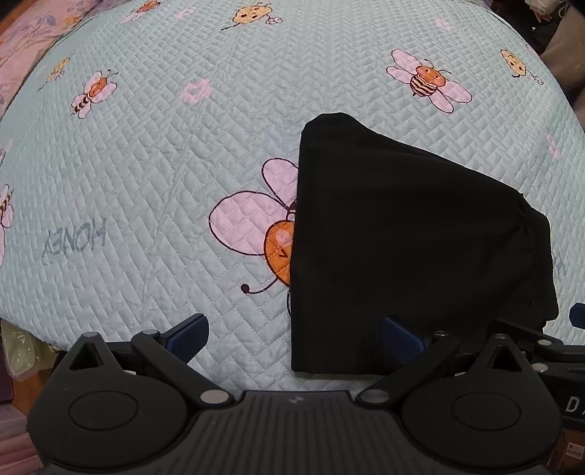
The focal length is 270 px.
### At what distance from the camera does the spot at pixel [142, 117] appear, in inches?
12.4 inches

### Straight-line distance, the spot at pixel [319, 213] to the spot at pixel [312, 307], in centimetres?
8.9 centimetres

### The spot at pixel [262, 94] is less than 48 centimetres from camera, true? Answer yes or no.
yes

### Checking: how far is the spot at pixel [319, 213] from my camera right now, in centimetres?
26.1 centimetres

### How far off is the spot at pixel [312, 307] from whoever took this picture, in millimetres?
239 millimetres

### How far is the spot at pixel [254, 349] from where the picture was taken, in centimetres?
23.9 centimetres

